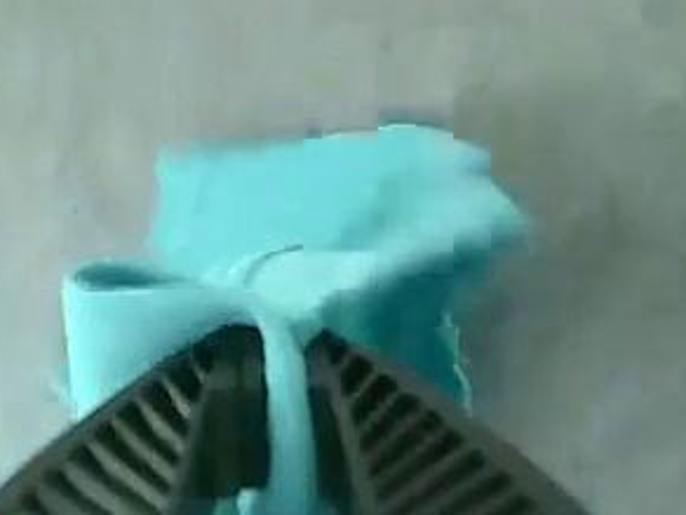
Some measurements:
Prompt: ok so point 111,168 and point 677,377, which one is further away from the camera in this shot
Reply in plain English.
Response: Point 111,168 sits farther back.

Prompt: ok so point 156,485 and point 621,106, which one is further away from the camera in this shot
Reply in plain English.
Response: Point 621,106 sits farther back.

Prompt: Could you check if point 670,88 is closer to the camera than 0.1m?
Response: No

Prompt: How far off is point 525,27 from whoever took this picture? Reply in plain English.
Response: It's 0.333m away.

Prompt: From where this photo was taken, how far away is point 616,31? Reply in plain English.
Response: 0.321m from the camera.

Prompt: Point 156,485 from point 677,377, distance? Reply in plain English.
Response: Around 0.215m.

